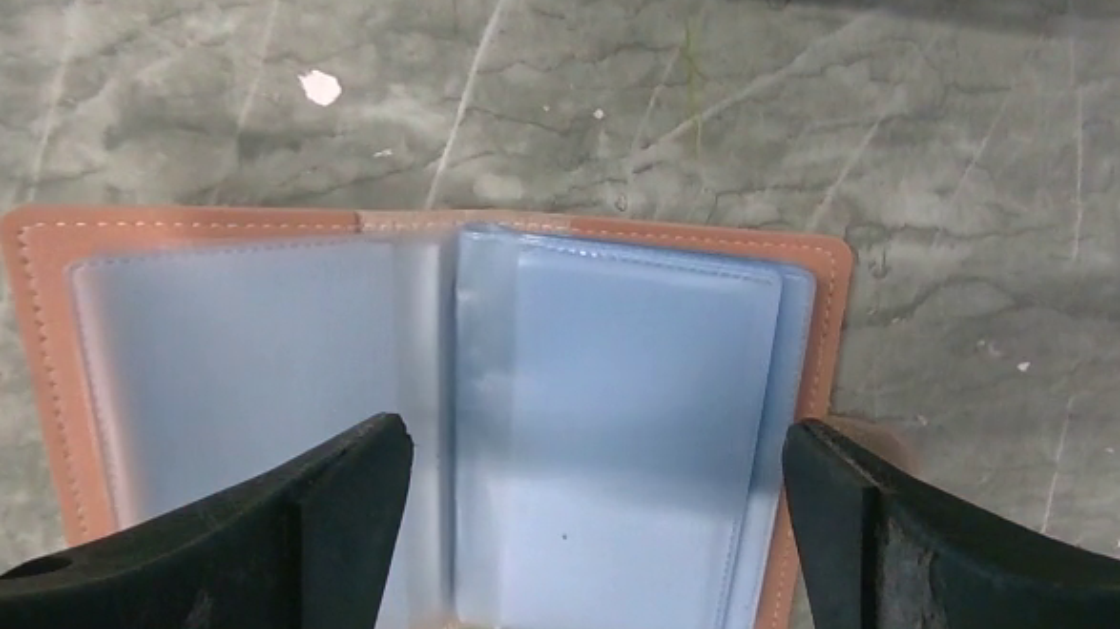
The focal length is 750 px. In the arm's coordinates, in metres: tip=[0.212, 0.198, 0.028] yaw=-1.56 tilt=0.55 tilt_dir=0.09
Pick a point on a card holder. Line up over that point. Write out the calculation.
Card holder: pixel (565, 376)
Going straight down, the gripper lands at: (611, 417)
Offset right in the picture ≈ -0.010 m
Offset up in the picture ≈ 0.008 m
Picture right, in the arm's axes = (cos(yaw), sin(yaw)) = (cos(-1.56), sin(-1.56)) = (0.011, -1.000)
Picture up, in the arm's axes = (-sin(yaw), cos(yaw)) = (1.000, 0.011)
Move = offset right × picture right + offset up × picture up = -0.010 × (0.011, -1.000) + 0.008 × (1.000, 0.011) = (0.008, 0.010) m
Goal = tip + move = (0.212, 0.198) + (0.008, 0.010) = (0.220, 0.208) m
Length of the move = √(0.008² + 0.010²) = 0.013 m
Lined up already (within 0.02 m)? 0.013 < 0.02, so yes
